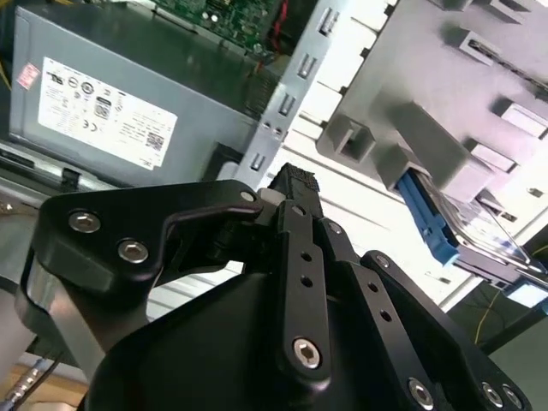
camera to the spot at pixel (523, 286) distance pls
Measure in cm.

25.7 centimeters.

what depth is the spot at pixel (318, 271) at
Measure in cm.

9.2 centimeters.

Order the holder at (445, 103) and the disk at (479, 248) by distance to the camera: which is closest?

The disk.

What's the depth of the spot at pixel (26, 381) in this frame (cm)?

42.0 centimeters.

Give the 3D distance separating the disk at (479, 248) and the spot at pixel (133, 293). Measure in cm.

25.8 centimeters.

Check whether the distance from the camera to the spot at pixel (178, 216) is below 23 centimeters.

Yes.

